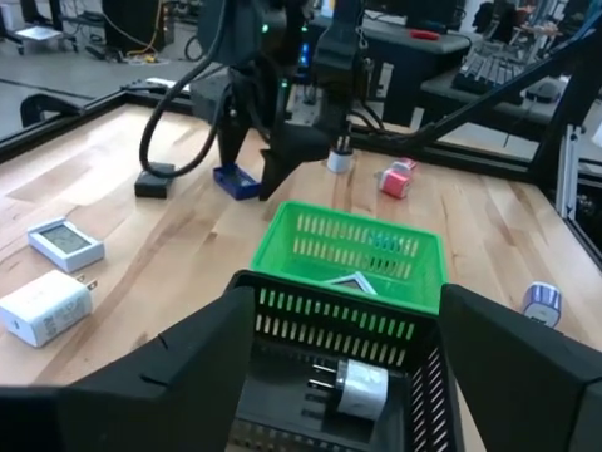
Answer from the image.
Query: Assuming identical actual sizes, which would cover fewer pixels: the black block at (151, 186) or the white charger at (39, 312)?
A. the white charger B. the black block
Result: B
Query: On which side should I place a label so it sits over the white charger, right or left?
A. left B. right
Result: A
Query: Is `depth(the white charger) - depth(the black block at (151, 186))` positive or negative?
A. positive B. negative
Result: B
